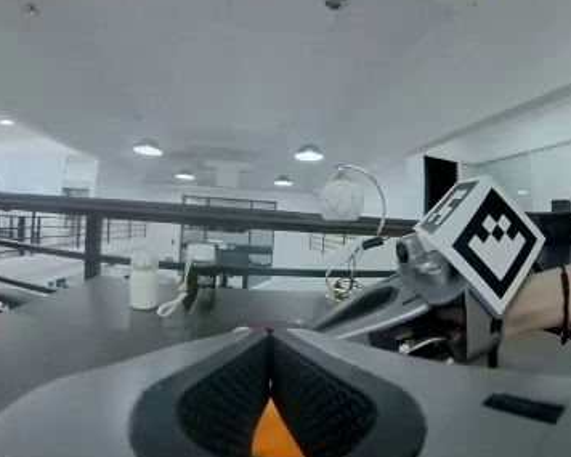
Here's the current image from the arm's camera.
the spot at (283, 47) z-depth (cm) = 291
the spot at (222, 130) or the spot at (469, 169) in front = spot at (469, 169)
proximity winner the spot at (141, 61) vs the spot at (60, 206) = spot at (60, 206)
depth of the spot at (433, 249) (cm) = 17
